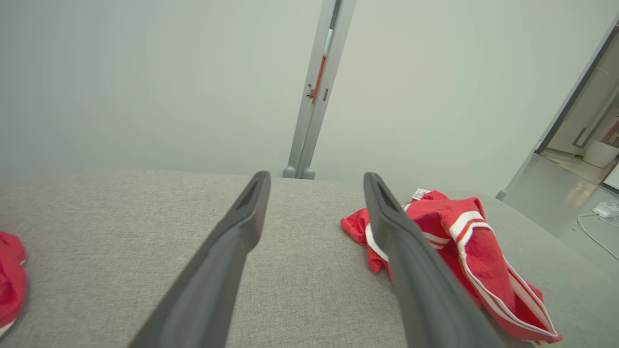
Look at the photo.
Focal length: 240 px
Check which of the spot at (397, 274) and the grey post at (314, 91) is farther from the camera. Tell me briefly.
Farther: the grey post at (314, 91)

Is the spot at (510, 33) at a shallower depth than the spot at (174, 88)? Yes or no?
No

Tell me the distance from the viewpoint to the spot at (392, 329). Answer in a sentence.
Its depth is about 23.0 centimetres.

